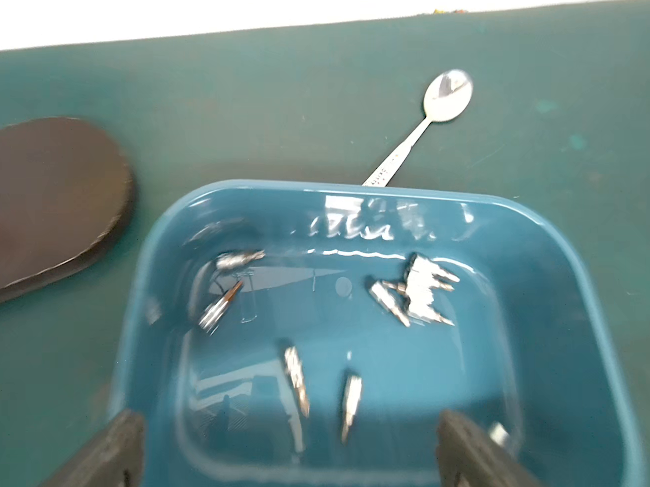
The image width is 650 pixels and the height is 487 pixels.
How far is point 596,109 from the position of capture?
349mm

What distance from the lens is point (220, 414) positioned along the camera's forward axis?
195 mm

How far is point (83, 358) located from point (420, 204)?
0.230 m

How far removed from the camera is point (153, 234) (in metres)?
0.169

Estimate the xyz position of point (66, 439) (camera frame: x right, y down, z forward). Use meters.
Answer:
(-0.152, 0.108, 0.181)

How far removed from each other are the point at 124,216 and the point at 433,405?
23.9 cm

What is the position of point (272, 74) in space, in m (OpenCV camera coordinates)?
(-0.050, -0.147, 0.307)

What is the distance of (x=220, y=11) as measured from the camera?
0.978 ft

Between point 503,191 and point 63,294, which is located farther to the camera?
point 503,191

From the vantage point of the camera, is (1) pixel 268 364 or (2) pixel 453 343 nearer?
(1) pixel 268 364

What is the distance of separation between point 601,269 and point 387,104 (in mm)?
210

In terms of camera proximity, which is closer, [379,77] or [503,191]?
[503,191]

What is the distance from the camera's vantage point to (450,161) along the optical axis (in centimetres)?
29.9

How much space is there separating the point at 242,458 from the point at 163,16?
338 mm

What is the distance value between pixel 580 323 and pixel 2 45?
47.1cm

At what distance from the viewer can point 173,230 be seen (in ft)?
0.579

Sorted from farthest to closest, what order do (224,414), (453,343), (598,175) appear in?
(598,175) → (453,343) → (224,414)

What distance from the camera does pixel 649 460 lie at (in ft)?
0.766

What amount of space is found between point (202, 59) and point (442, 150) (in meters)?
0.230

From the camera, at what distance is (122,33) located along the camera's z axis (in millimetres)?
290

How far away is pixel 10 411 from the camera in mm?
181

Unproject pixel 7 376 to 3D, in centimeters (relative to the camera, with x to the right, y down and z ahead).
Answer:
(-19.6, 7.7, 18.7)

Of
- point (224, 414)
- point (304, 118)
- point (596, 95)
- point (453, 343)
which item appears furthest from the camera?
point (596, 95)
